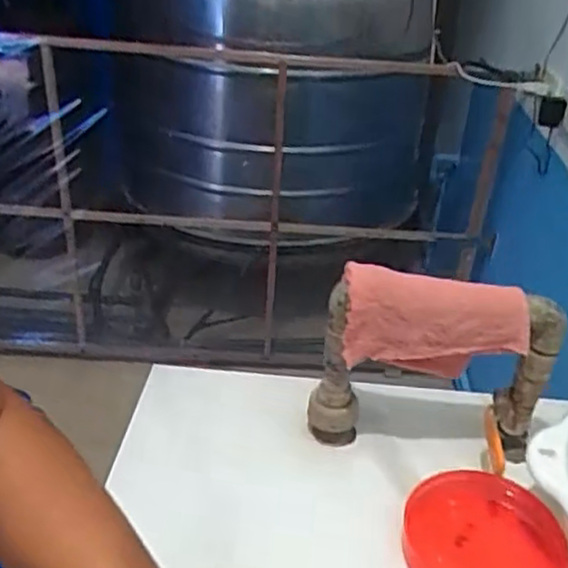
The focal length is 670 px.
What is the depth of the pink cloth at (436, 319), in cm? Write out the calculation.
Endpoints: (346, 315), (530, 333)
Actual size ~ 15.3 cm
Size in pixels = sqrt((530 - 346)**2 + (333 - 315)**2) = 185 px
Depth = focal length * actual size / size in pixels = 670 * 15.3 / 185 = 55.4 cm
